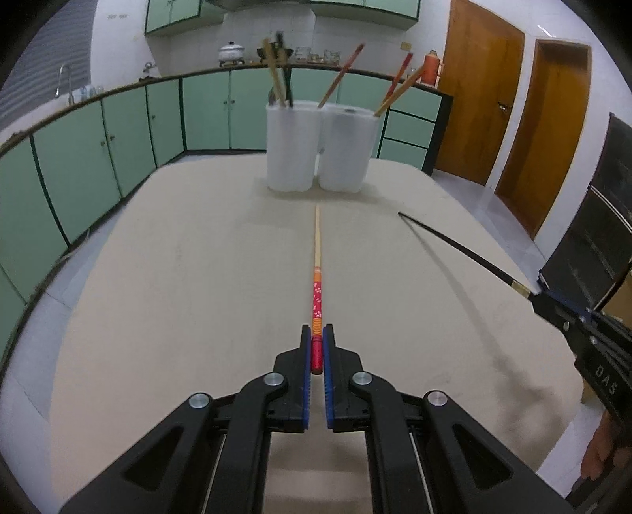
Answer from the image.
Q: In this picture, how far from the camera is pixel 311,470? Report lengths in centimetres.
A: 10.8cm
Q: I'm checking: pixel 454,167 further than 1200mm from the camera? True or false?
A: true
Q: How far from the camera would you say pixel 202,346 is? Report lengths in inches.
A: 6.3in
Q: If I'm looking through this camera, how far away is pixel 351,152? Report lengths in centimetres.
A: 29.3cm
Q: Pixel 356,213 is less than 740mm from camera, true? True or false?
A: true
